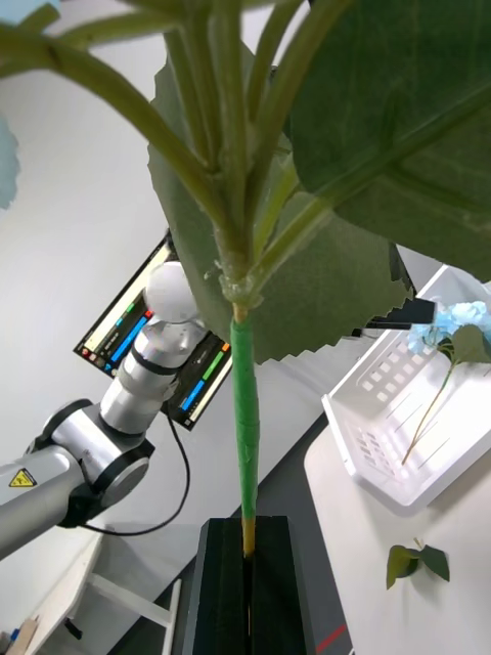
In the real scene, the blue flower at (455, 320) and the point at (440, 501) are separated by 0.28 meters, point to point.
The camera is separated from the point at (100, 205) by 2.13 meters.
The camera sees the point at (93, 296) at a depth of 2.25 meters.
